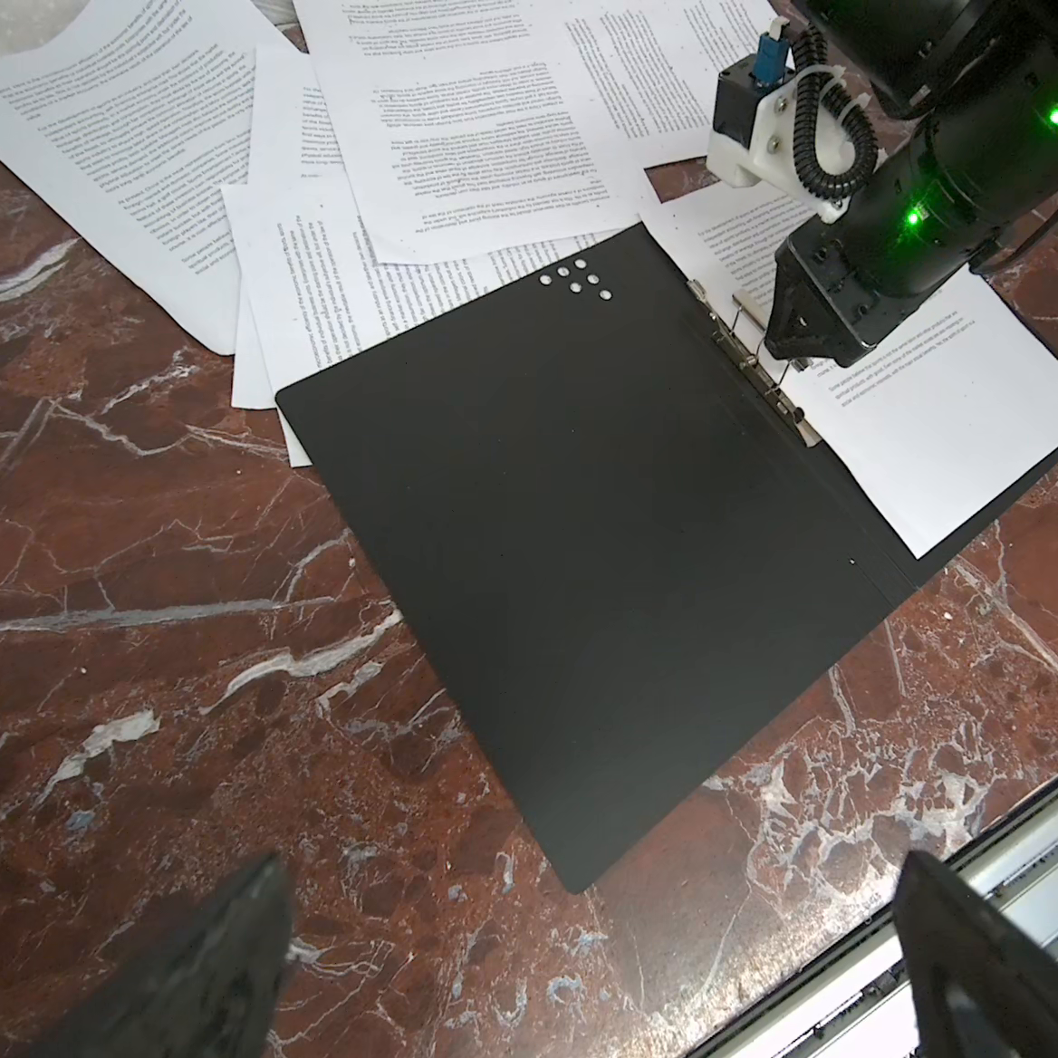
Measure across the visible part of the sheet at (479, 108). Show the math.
True size ~ 21.0 cm
Endpoints: (342, 152), (588, 75)
Size in the image = sqrt((588 - 342)**2 + (152 - 75)**2) = 258 px
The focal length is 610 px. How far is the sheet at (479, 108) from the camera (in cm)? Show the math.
Distance = focal length * true size / size in the image = 610 * 21.0 / 258 = 49.7 cm
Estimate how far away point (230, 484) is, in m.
0.34
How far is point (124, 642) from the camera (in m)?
0.30
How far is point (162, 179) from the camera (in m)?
0.41
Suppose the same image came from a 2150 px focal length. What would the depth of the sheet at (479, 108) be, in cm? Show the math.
Distance = focal length * true size / size in the image = 2150 * 21.0 / 258 = 175.0 cm
